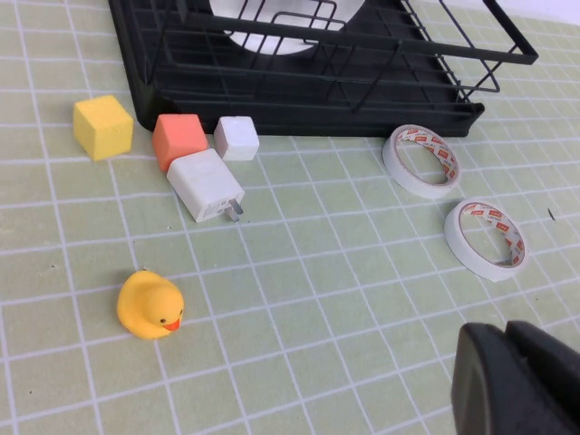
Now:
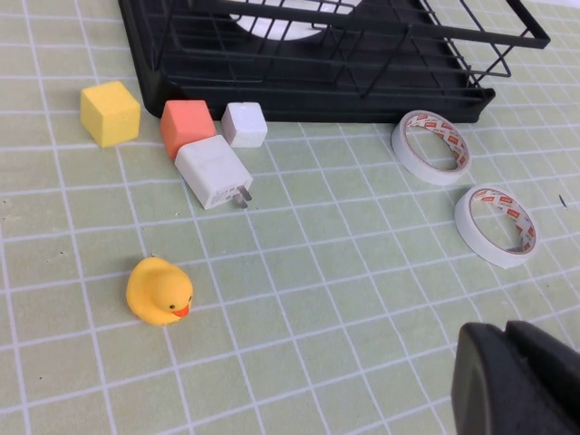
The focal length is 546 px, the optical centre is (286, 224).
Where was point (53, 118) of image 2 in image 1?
[46, 131]
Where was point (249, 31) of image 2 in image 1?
[242, 45]
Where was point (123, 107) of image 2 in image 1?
[116, 120]
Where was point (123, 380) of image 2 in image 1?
[113, 394]
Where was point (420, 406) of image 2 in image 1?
[411, 419]
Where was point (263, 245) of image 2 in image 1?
[254, 258]
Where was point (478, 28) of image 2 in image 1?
[467, 44]
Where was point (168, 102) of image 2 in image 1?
[160, 116]
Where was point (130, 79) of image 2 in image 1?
[123, 92]
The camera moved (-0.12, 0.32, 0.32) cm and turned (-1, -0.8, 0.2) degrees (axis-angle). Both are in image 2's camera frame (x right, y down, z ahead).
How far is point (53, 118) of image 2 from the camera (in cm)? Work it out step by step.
Same point in image 1: (46, 131)
Lens distortion: small
With the camera's turn undone = (46, 131) rotated by (1, 0.8, -0.2) degrees = (54, 123)
Shift in y = 123 - 118 = 5 px, too small to triangulate
Depth ≈ 46.3 cm
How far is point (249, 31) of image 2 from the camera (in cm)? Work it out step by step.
Same point in image 1: (242, 45)
Lens distortion: small
With the camera's turn undone = (242, 45) rotated by (1, 0.8, -0.2) degrees = (249, 35)
Shift in y = 35 - 31 = 4 px, too small to triangulate
Depth ≈ 59.1 cm
